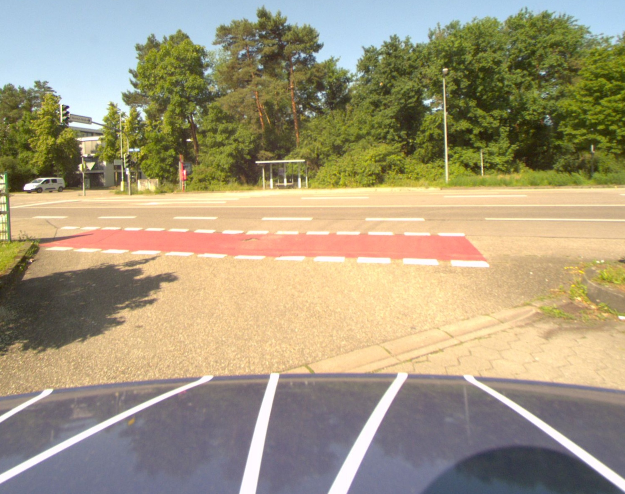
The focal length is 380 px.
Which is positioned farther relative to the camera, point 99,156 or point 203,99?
point 99,156

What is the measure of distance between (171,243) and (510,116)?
111 ft

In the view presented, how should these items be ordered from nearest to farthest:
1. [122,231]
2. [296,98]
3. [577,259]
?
[577,259] → [122,231] → [296,98]

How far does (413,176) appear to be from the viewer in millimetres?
29847

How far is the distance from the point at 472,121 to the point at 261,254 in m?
34.0

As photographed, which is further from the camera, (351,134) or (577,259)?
(351,134)

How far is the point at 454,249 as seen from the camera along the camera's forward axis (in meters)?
7.48

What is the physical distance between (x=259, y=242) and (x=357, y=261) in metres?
2.60

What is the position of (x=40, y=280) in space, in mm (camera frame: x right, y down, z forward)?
(-4479, 557, 5947)

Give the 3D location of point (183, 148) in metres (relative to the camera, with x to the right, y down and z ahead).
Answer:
(-13.59, -10.17, 37.29)

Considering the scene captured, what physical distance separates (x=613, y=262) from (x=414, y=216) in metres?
5.40

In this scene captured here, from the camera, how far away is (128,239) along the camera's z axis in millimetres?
9031

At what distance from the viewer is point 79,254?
25.1ft

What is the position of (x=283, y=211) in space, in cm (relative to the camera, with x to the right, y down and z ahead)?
(-109, -126, 1333)

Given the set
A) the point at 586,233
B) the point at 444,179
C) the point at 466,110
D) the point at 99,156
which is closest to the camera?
the point at 586,233

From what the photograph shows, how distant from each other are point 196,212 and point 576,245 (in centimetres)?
1094

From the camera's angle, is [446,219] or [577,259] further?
[446,219]

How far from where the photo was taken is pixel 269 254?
757 centimetres

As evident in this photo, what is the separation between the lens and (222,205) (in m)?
16.0

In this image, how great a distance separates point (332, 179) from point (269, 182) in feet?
21.8

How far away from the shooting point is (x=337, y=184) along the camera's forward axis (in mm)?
30500

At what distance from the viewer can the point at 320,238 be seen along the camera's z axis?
8.78 meters

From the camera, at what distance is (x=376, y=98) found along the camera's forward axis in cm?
3689
